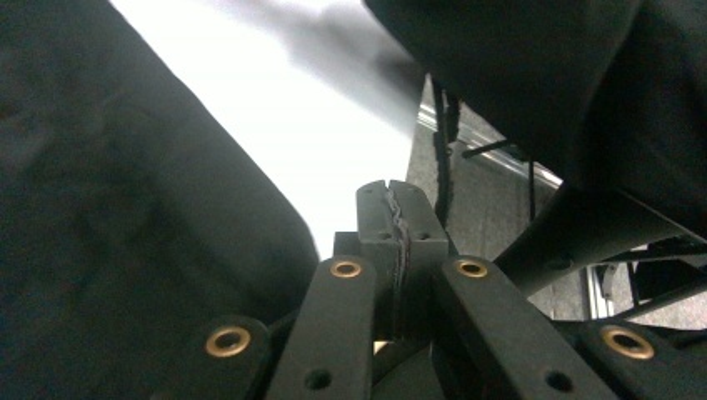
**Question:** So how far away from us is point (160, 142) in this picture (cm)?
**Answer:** around 17cm

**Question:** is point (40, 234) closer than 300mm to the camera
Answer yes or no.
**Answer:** yes

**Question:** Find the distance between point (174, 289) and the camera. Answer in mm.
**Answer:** around 149mm

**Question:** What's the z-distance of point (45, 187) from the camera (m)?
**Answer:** around 0.15m

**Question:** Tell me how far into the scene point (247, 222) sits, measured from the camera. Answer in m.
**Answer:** around 0.16m

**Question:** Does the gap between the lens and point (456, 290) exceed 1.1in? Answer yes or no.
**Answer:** yes

